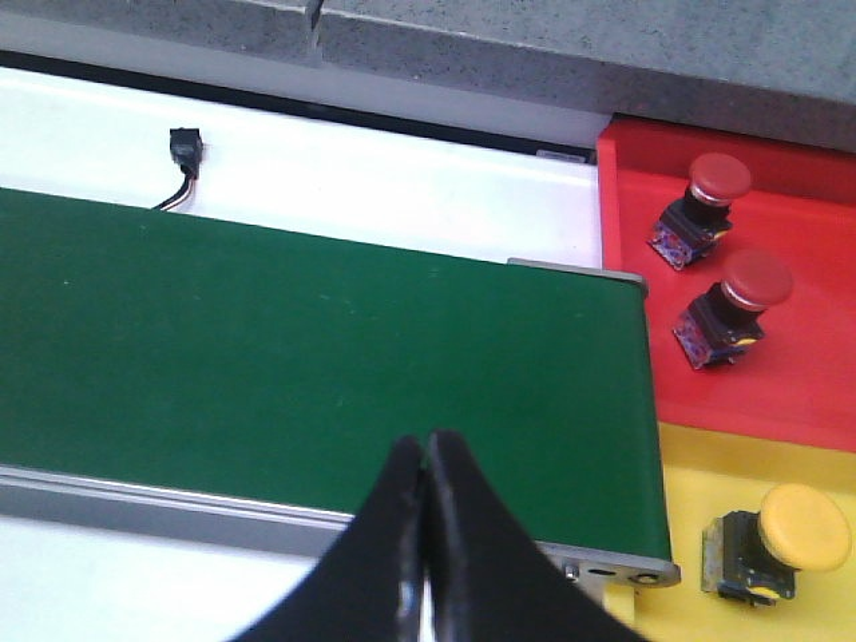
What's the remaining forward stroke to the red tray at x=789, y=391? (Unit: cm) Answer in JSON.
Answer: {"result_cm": 27.2}
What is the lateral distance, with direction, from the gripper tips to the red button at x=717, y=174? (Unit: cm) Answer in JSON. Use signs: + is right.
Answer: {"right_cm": 17.7}
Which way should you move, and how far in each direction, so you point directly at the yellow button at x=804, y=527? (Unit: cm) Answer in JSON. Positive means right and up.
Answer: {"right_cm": 15.8, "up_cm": -11.7}
